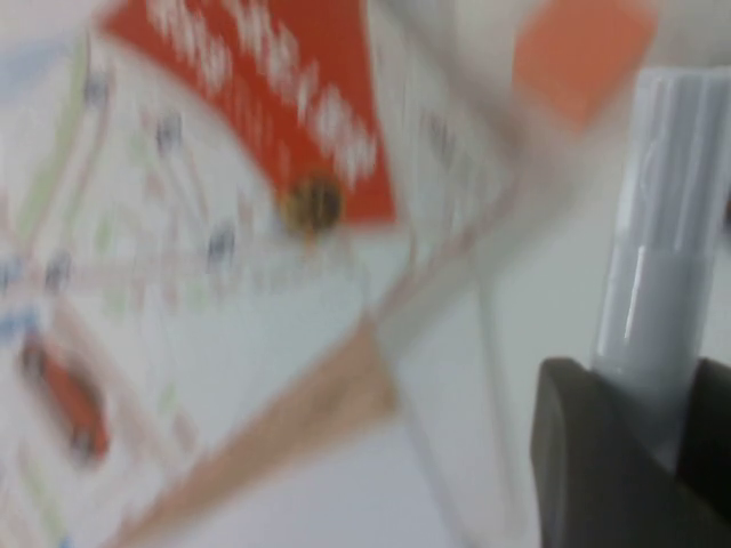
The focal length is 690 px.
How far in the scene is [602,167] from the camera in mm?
286

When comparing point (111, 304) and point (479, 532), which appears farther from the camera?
point (111, 304)

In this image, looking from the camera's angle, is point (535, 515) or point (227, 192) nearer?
point (535, 515)

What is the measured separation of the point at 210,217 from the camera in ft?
1.004

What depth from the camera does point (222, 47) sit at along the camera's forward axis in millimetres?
316

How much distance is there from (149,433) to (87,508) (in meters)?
0.041

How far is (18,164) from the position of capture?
33.2 cm

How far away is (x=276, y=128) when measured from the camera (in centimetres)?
30.7

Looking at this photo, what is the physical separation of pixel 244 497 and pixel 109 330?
0.096m

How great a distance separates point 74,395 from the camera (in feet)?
1.012

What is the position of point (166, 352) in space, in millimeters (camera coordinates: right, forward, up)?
(-83, 303, -31)

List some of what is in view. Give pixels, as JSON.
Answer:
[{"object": "pale pen", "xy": [660, 227]}]

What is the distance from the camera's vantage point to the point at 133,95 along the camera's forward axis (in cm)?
32.4

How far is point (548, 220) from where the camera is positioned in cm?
28.7

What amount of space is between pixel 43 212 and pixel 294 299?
130 mm

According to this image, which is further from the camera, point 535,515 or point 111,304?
point 111,304

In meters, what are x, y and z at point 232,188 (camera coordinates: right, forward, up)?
(-0.055, 0.306, 0.041)

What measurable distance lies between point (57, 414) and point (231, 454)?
82 millimetres
